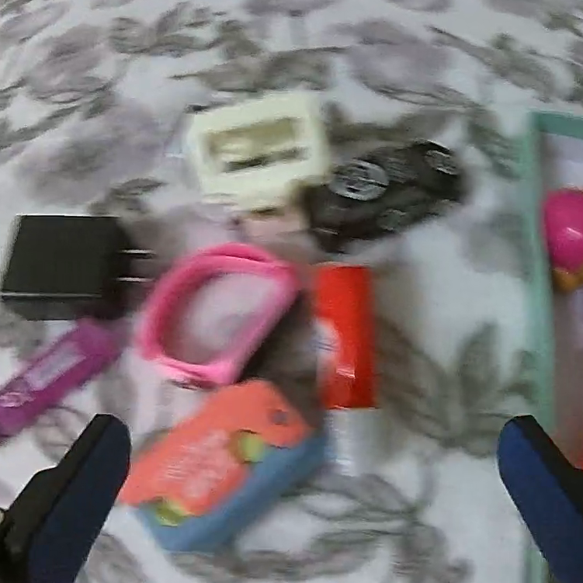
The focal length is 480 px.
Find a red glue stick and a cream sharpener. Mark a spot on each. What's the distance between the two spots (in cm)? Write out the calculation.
Red glue stick: pixel (348, 345), depth ≈ 16.3 cm
Cream sharpener: pixel (255, 151), depth ≈ 17.6 cm
Difference in the image plane ≈ 8.0 cm
Depth difference = 17.6 - 16.3 = 1.3 cm
Distance = sqrt(difference in the image plane^2 + depth difference^2) = sqrt(8.0^2 + 1.3^2) = 8.1 cm
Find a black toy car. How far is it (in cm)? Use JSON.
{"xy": [387, 194], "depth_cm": 18.2}
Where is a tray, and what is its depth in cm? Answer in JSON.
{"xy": [535, 299], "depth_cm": 17.2}
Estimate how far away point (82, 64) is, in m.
0.26
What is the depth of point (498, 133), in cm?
22.0
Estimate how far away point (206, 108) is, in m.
0.23
